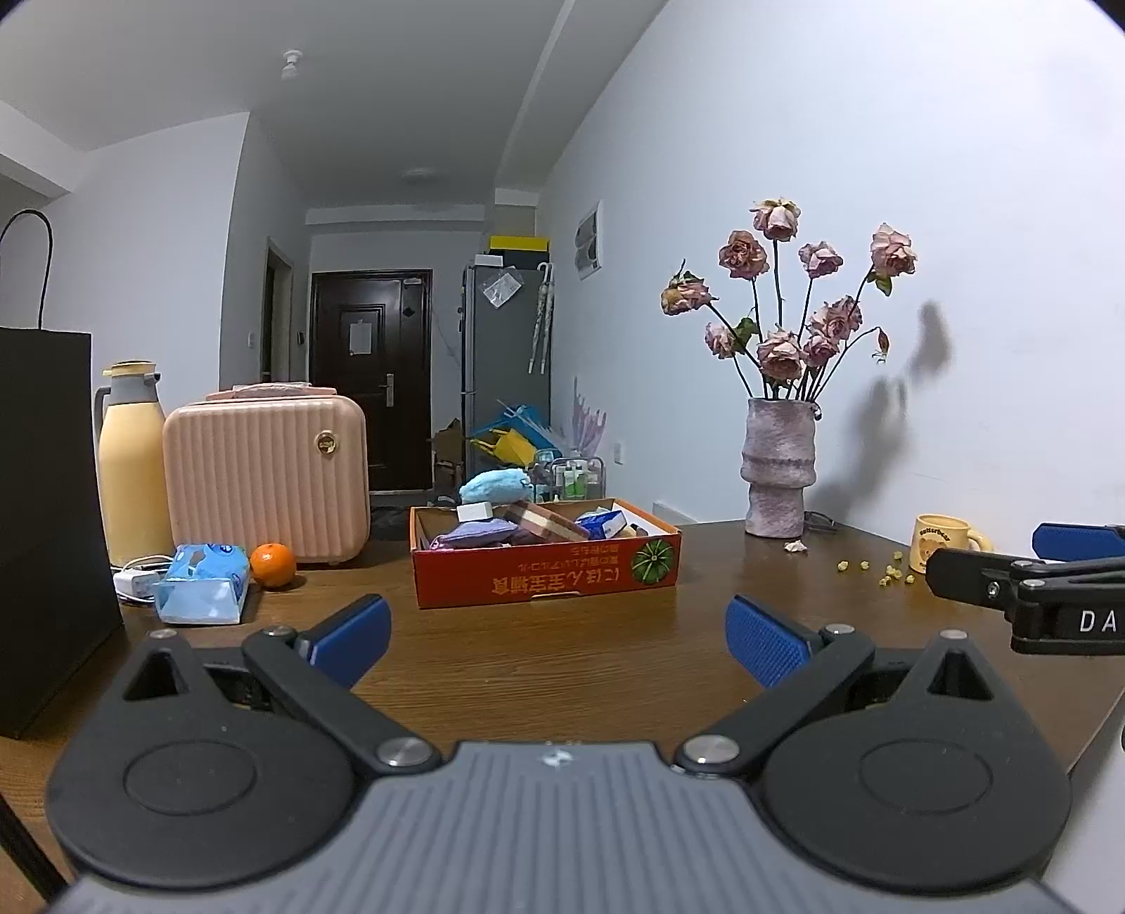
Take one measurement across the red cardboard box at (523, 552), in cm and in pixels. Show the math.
True span ≈ 32.7 cm
Endpoints: (412, 558), (680, 546)
Span in the image = √((680 - 412)² + (558 - 546)²) = 268 px
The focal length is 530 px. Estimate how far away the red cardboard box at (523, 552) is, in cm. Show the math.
Depth = focal length × true span / span in the image = 530 × 32.7 / 268 = 64.7 cm
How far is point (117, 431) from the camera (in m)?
0.577
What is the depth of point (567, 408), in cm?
303.8
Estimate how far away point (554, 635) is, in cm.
52.4
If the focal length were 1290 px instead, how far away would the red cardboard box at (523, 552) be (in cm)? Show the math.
Depth = focal length × true span / span in the image = 1290 × 32.7 / 268 = 157.4 cm
